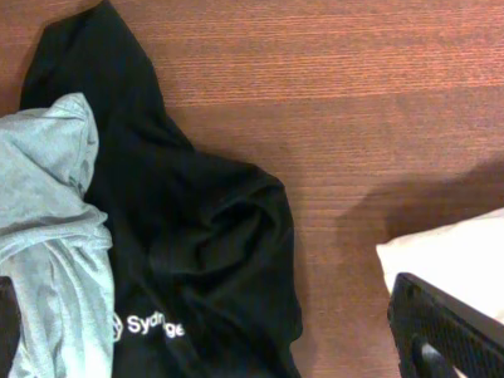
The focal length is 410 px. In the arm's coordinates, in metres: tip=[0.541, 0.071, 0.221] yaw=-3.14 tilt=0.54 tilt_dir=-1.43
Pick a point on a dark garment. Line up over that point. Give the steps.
Dark garment: pixel (208, 320)
Spot straight below the gripper: (228, 223)
Gap right in the picture ≈ -0.014 m
Gap up in the picture ≈ -0.071 m
Picture right, in the arm's axes = (cos(yaw), sin(yaw)) = (cos(-3.14), sin(-3.14)) = (-1.000, -0.002)
Picture up, in the arm's axes = (-sin(yaw), cos(yaw)) = (0.002, -1.000)
Move = gap right × picture right + gap up × picture up = -0.014 × (-1.000, -0.002) + (-0.071) × (0.002, -1.000) = (0.014, 0.071) m
New position = tip + move = (0.541, 0.071) + (0.014, 0.071) = (0.555, 0.142) m
Length of the move = √(0.014² + 0.071²) = 0.072 m
Lined up already (within 0.02 m)? 0.072 ≥ 0.02, so no
